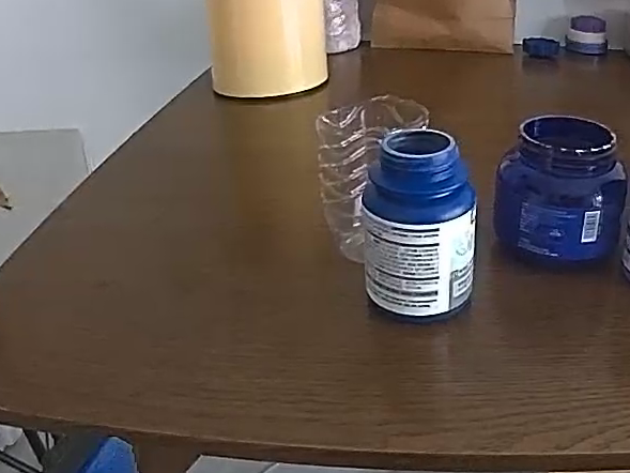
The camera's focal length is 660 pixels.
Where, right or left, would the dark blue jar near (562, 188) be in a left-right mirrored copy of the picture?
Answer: left
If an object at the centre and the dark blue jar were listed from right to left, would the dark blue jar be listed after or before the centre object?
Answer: before
